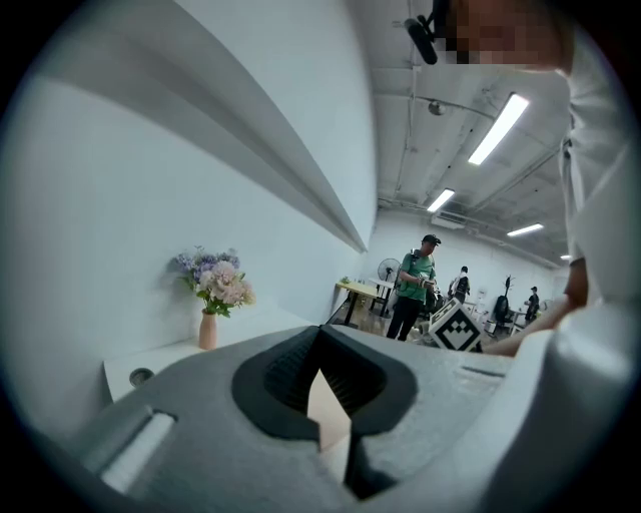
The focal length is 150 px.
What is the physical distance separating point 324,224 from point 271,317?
2.724 ft

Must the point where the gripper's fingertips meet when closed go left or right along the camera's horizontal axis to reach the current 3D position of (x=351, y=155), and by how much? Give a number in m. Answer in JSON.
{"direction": "right", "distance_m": 0.217}

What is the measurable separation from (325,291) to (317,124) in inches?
61.06

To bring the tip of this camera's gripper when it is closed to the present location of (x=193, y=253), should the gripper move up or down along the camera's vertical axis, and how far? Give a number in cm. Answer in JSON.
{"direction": "up", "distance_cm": 5.6}

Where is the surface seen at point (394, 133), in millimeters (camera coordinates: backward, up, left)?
(-1849, 1892, -1153)

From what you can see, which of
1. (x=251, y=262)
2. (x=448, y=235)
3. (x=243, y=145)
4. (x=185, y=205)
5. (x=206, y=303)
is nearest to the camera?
(x=185, y=205)

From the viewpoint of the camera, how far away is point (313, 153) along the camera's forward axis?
535 mm

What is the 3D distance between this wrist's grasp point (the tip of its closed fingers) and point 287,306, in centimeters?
95.9

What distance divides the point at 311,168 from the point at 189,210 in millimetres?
514

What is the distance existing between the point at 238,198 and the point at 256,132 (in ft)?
0.823

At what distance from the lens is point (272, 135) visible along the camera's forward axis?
0.440m

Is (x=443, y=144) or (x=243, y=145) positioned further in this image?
(x=443, y=144)

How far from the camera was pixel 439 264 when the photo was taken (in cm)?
391.0

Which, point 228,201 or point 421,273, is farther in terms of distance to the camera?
point 421,273

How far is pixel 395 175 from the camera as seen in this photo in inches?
115.46

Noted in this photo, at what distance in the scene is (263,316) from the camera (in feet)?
2.349

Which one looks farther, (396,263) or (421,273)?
(396,263)

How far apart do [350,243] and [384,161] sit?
6.098 feet

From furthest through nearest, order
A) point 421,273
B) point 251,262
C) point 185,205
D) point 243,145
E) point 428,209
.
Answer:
point 428,209, point 421,273, point 251,262, point 243,145, point 185,205

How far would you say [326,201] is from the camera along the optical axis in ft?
3.457

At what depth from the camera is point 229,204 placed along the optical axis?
45.2 centimetres

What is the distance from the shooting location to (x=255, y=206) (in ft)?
1.842

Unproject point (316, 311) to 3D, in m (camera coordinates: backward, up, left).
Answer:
(-1.621, -0.626, 0.035)

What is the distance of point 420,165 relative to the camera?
8.166 ft

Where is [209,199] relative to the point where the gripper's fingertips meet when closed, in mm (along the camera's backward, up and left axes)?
(-273, 219, 340)

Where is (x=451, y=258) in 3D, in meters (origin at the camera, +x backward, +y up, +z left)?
(-3.812, -0.097, -4.036)

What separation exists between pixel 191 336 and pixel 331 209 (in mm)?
1197
